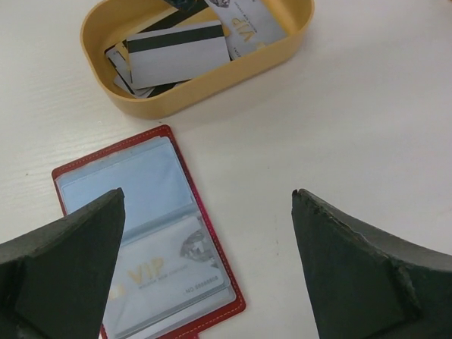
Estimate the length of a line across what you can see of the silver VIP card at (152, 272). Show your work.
Real size: about 5.8 cm
Edge pixels: (137, 240), (172, 313)
Size in the image = sqrt((172 - 137)^2 + (313 - 240)^2) = 81 px
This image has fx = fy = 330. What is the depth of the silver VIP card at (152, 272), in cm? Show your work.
Distance = focal length * real size / size in the image = 330 * 5.8 / 81 = 23.6 cm
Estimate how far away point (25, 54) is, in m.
0.300
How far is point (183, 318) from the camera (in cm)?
23.2
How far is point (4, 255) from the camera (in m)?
0.075
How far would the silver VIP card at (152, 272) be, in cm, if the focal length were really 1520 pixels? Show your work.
Distance = focal length * real size / size in the image = 1520 * 5.8 / 81 = 108.8 cm
